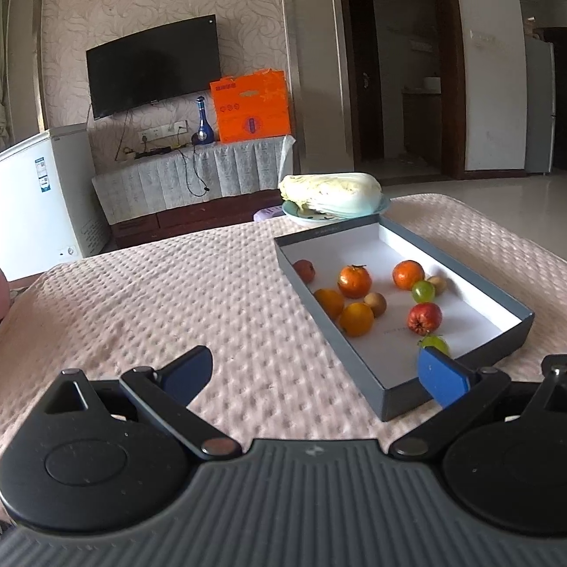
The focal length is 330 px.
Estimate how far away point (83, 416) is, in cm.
5.9
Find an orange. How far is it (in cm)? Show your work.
Location: (356, 319)
Edges: (349, 305), (365, 333)
Size in pixels = √((365 - 349)² + (333 - 305)²) = 32 px
True size ≈ 3.2 cm
Distance = focal length · true size / size in pixels = 330 · 3.2 / 32 = 33.0 cm
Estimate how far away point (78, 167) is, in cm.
152.4
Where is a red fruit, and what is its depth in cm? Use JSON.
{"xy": [424, 319], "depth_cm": 29.8}
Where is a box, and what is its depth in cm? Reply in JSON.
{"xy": [250, 103], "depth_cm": 158.4}
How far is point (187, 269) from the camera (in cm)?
49.6
